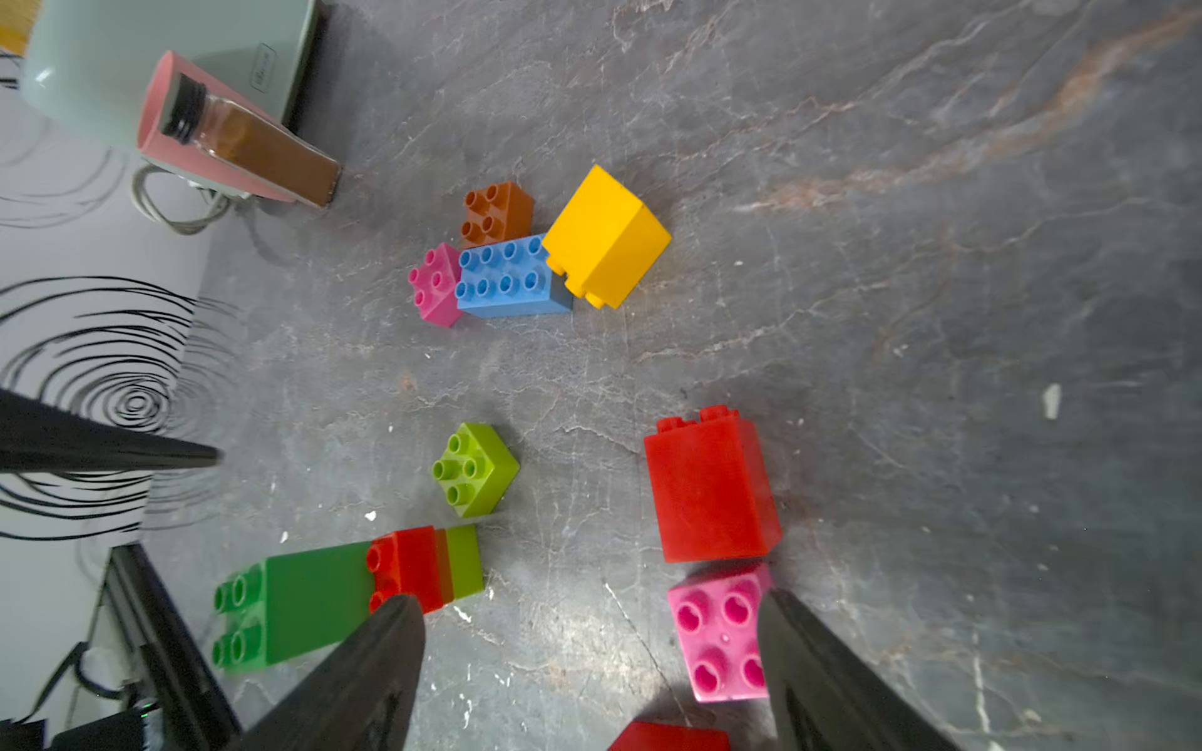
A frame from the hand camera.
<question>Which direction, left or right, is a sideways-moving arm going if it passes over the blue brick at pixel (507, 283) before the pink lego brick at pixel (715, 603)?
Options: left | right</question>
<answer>right</answer>
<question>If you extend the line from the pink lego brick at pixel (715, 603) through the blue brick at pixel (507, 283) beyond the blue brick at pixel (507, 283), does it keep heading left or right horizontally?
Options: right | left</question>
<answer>left</answer>
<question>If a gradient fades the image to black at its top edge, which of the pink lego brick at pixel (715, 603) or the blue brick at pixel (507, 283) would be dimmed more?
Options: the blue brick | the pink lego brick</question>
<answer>the blue brick</answer>
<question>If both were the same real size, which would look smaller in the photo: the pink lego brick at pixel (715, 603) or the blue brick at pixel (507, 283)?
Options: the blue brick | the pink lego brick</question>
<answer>the blue brick</answer>
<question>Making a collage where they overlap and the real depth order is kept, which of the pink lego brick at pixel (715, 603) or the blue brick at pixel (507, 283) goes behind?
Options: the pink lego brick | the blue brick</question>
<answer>the blue brick</answer>
